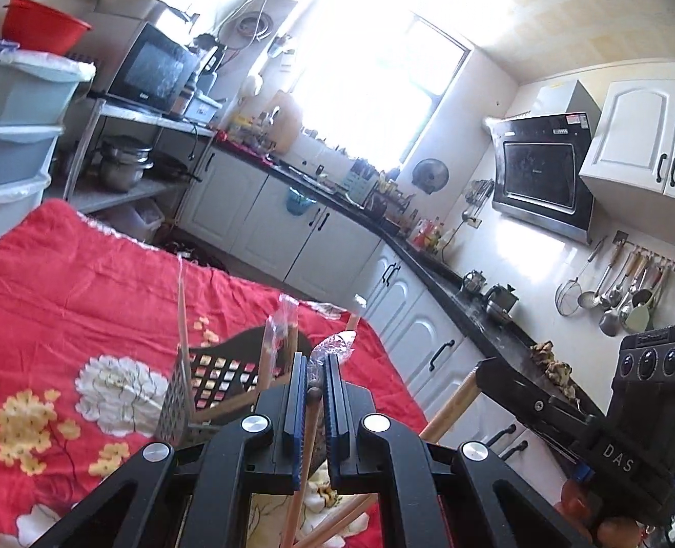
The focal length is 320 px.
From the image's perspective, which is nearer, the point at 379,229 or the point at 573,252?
the point at 573,252

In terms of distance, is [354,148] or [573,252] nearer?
[573,252]

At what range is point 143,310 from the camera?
0.38 m

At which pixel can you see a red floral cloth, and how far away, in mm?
(69, 290), 311 mm

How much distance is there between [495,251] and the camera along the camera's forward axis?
1.76 m

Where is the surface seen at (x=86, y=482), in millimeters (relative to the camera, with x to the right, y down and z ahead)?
(-201, 170, 152)

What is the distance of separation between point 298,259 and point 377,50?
1900 millimetres

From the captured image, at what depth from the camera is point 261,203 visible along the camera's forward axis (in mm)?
1861

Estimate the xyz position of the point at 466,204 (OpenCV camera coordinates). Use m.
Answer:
(1.019, -0.552, 2.302)

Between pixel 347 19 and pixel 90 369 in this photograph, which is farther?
pixel 347 19

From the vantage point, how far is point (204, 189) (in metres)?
1.79

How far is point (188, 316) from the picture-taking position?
431mm

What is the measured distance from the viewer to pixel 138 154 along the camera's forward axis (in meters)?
1.00

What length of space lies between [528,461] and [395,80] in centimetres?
267.2

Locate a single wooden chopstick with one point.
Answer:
(294, 509)

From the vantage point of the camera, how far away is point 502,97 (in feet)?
7.39

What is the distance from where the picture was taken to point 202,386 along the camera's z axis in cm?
25.4

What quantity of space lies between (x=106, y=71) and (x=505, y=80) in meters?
3.00

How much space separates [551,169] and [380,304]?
1145mm
